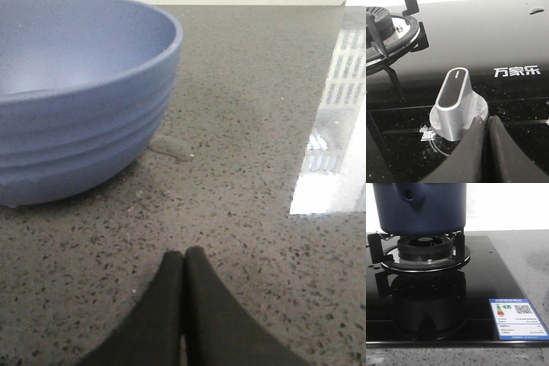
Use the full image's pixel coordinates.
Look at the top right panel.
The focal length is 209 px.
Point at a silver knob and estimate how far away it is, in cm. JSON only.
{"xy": [456, 102], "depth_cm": 13.5}
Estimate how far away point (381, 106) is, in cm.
19.7
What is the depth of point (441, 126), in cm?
14.5
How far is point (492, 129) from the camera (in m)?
0.088
